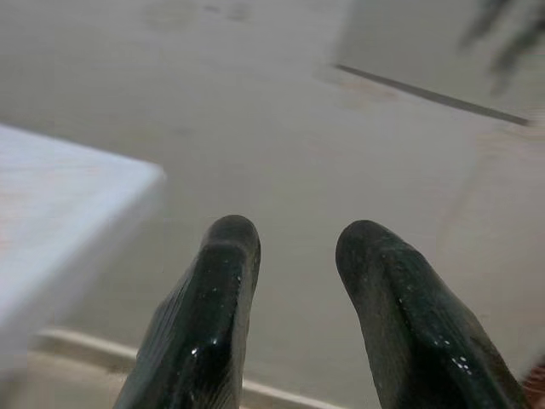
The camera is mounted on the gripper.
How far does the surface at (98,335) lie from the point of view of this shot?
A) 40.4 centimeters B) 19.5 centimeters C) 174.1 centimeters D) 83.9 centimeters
D
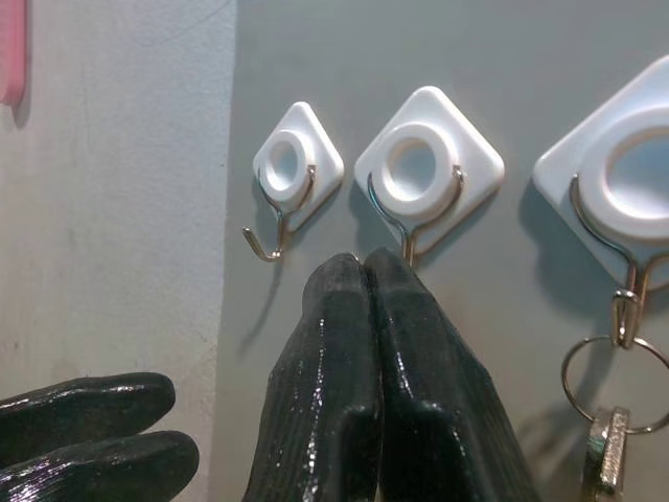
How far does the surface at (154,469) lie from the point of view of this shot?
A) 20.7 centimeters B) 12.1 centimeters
B
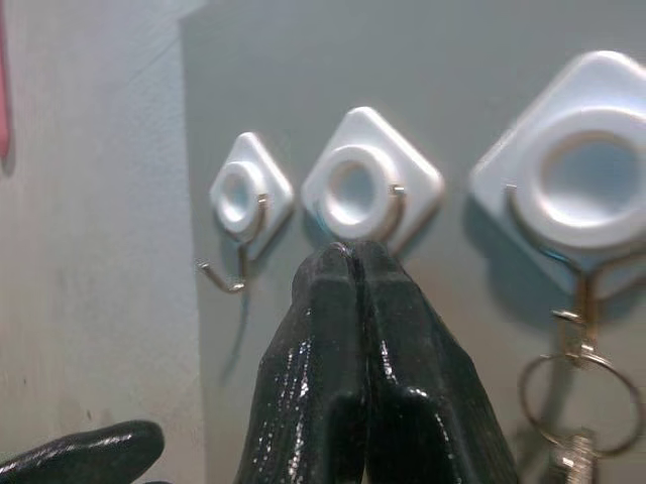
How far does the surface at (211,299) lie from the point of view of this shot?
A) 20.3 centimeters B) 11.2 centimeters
A
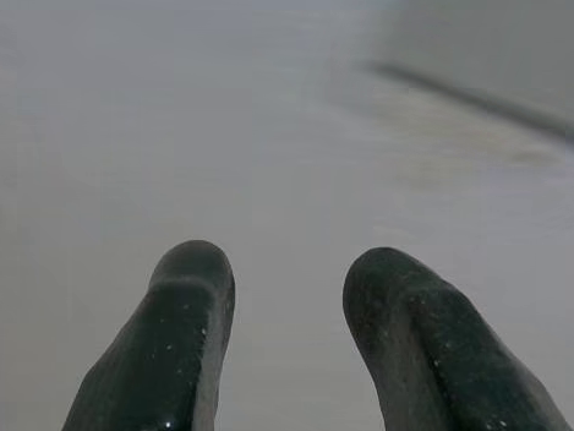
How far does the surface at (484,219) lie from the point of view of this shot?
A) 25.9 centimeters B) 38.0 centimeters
A
